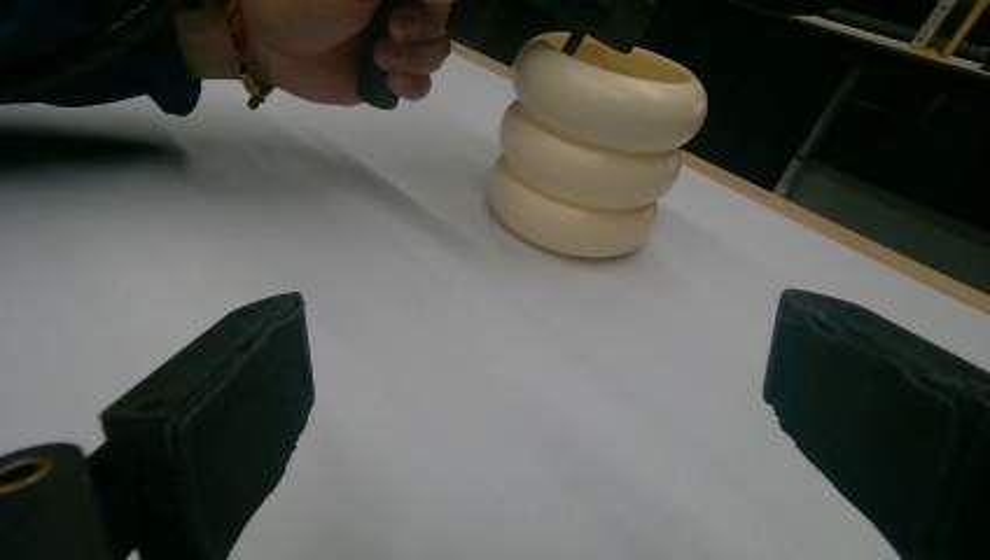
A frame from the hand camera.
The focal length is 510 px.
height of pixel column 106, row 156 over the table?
0.0 inches

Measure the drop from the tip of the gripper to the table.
3.2 inches

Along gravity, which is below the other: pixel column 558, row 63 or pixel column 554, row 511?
pixel column 554, row 511

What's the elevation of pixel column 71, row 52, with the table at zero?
2.4 inches

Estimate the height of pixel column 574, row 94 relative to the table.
3.5 inches

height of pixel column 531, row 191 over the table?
1.3 inches

